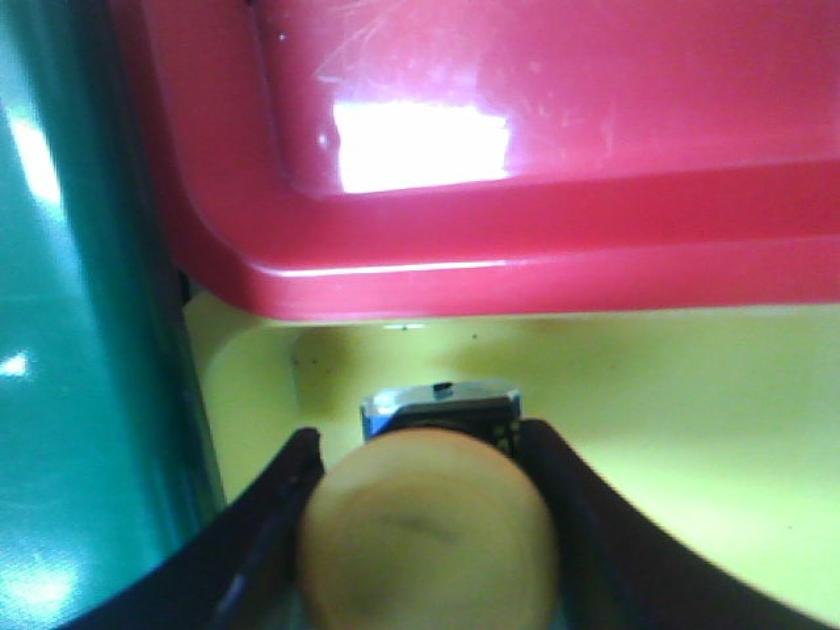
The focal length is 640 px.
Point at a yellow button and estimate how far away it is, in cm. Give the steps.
Pixel: (427, 526)
Endpoints: (301, 528), (553, 528)
Span in the image = 553 - 301 = 252 px
True span ≈ 3.5 cm
Depth = focal length × true span / span in the image = 640 × 3.5 / 252 = 8.9 cm
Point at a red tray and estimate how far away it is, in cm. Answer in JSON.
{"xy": [551, 158], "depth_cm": 15.8}
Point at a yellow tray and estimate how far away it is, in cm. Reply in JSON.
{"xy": [683, 435], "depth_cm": 17.4}
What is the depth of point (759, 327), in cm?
16.2
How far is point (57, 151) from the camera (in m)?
0.110
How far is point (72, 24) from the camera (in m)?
0.108
